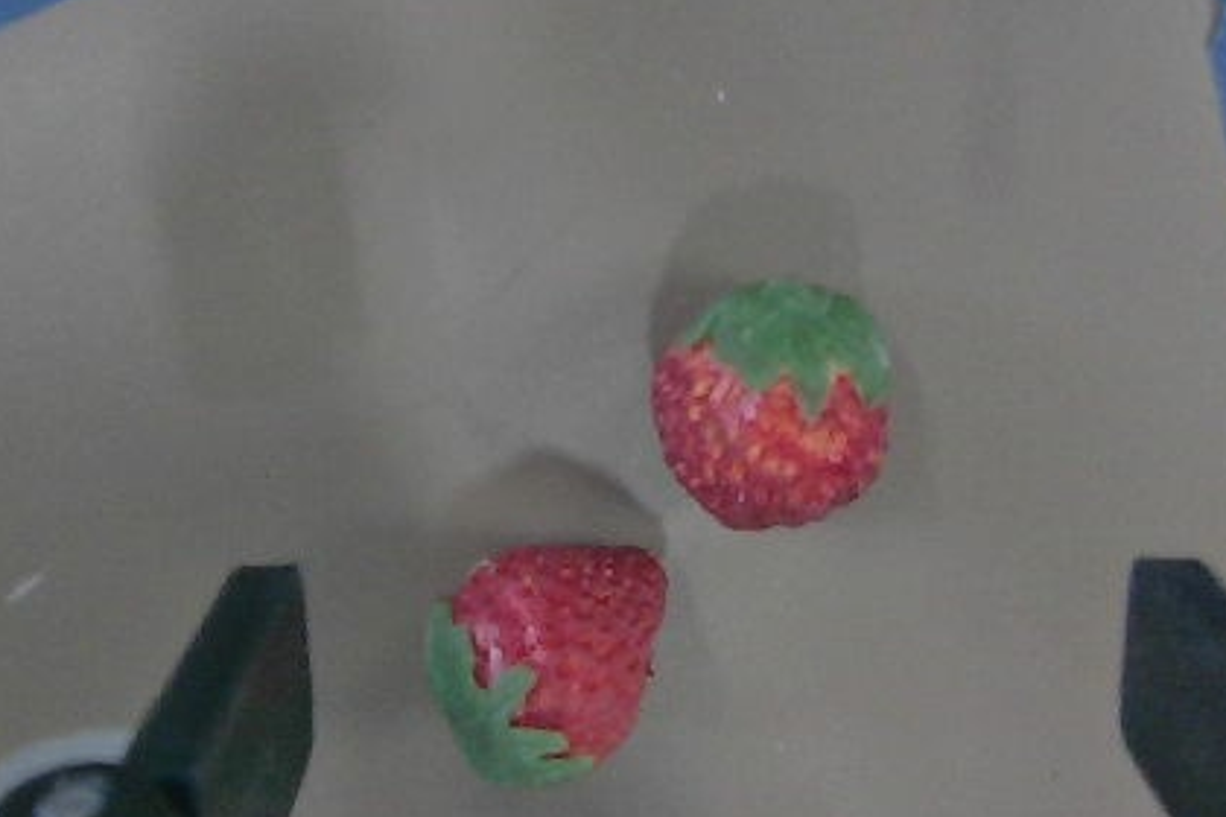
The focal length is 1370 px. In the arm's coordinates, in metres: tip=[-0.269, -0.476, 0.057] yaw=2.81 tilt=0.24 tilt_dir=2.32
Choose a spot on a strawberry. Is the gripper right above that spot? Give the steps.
Strawberry: pixel (538, 655)
Spot straight below the gripper: (638, 439)
Offset right in the picture: about -0.019 m
Offset up in the picture: about -0.016 m
Picture right, in the arm's axes = (cos(yaw), sin(yaw)) = (cos(2.81), sin(2.81)) = (-0.946, 0.326)
Picture up, in the arm's axes = (-sin(yaw), cos(yaw)) = (-0.326, -0.946)
Move = offset right * picture right + offset up * picture up = -0.019 * (-0.946, 0.326) + (-0.016) * (-0.326, -0.946) = (0.023, 0.009) m
Target = tip + move = (-0.269, -0.476) + (0.023, 0.009) = (-0.246, -0.467) m
Length of the move = sqrt(0.023^2 + 0.009^2) = 0.025 m
Lined up (within 0.02 m)? 0.025 >= 0.02, so no
